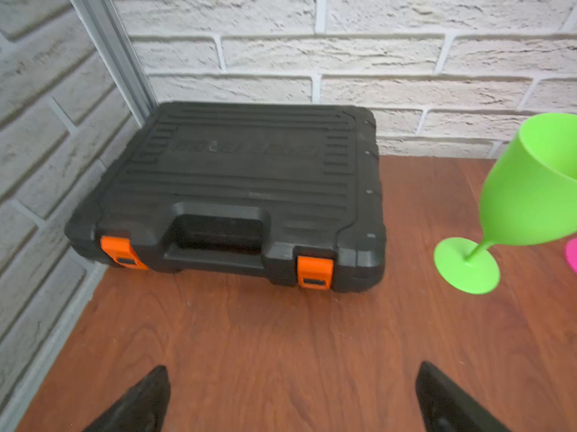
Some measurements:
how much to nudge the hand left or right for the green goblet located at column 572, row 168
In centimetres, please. 23.2 cm to the right.
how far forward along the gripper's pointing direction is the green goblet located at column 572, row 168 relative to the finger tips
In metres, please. 0.145 m.
